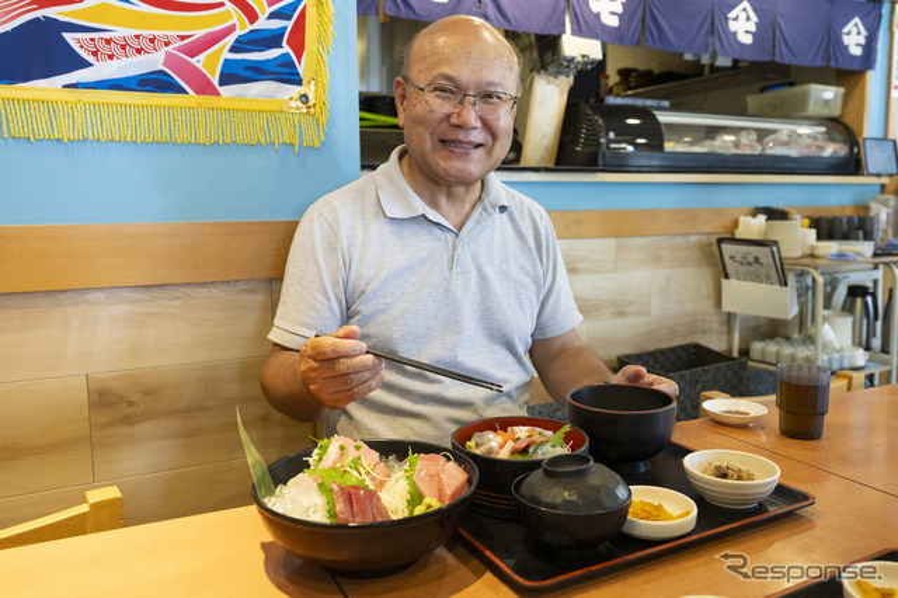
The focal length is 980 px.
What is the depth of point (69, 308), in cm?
172.6
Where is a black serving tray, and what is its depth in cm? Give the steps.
Position in the image: (619, 550)
Edge pixels: (481, 559), (810, 494)
Span in pixels = sqrt((810 - 481)^2 + (559 - 494)^2) = 335 px
Real span ≈ 36.2 cm
Distance from the camera = focal length * real span / span in pixels = 980 * 36.2 / 335 = 105.9 cm
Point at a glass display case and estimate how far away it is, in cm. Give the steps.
Position in the image: (702, 142)
Edge pixels: (561, 134), (856, 150)
Span in pixels = sqrt((856 - 561)^2 + (150 - 134)^2) = 295 px
Real span ≈ 95.4 cm
Distance from the camera = focal length * real span / span in pixels = 980 * 95.4 / 295 = 316.9 cm
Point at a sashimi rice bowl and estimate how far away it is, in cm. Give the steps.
Position in the image: (368, 501)
Edge pixels: (261, 513), (474, 487)
Span in pixels = sqrt((474 - 261)^2 + (513 - 487)^2) = 215 px
Real span ≈ 22.6 cm
Distance from the camera = focal length * real span / span in pixels = 980 * 22.6 / 215 = 103.0 cm
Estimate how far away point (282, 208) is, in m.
1.862
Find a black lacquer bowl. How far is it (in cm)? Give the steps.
Position in the image: (368, 538)
Edge pixels: (270, 532), (469, 507)
Span in pixels = sqrt((469 - 270)^2 + (532 - 507)^2) = 201 px
Real span ≈ 20.2 cm
Distance from the camera = focal length * real span / span in pixels = 980 * 20.2 / 201 = 98.5 cm
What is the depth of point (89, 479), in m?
1.765
